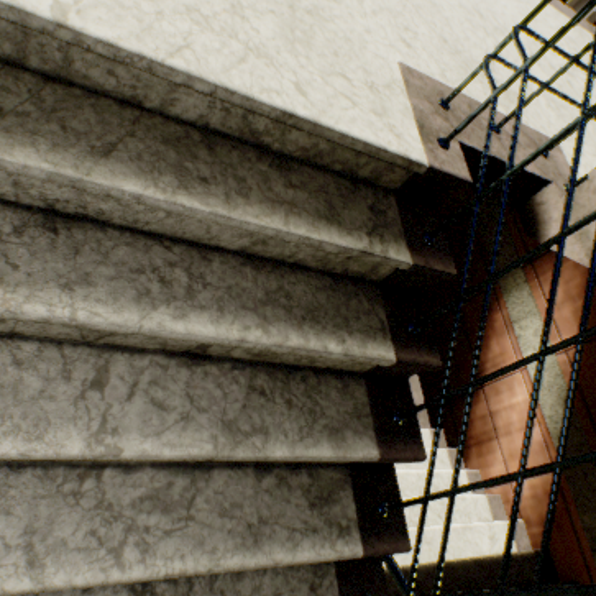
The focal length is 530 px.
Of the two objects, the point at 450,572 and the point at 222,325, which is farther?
the point at 450,572

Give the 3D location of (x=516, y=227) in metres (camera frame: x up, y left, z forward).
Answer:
(0.74, -2.32, 5.72)

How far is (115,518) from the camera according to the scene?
1431 mm

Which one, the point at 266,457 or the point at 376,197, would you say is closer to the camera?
the point at 266,457

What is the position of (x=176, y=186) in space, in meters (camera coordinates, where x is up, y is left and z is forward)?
(0.30, 0.33, 1.42)

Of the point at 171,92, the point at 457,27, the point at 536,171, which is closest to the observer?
the point at 171,92

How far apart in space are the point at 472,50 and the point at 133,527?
8.31ft

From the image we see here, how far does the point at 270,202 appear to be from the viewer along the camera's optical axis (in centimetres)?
159

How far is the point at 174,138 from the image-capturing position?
151cm

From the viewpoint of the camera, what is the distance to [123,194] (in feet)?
4.36

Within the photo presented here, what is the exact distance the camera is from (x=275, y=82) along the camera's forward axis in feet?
5.21

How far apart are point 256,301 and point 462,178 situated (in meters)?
0.90

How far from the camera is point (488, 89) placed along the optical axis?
248 centimetres

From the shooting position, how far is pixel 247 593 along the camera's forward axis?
1.69 m

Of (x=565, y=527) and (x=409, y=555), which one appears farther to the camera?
(x=565, y=527)

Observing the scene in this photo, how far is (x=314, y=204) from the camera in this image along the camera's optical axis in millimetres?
1699

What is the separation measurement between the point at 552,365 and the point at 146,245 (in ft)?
15.2

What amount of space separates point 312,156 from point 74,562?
1.38m

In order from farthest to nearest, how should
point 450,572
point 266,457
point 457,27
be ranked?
1. point 450,572
2. point 457,27
3. point 266,457

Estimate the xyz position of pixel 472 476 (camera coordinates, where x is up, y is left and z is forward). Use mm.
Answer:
(-1877, -1805, 5484)

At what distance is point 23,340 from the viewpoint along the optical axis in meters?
1.36

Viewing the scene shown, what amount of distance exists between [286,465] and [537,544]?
4233 mm

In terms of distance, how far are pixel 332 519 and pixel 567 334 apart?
4068mm
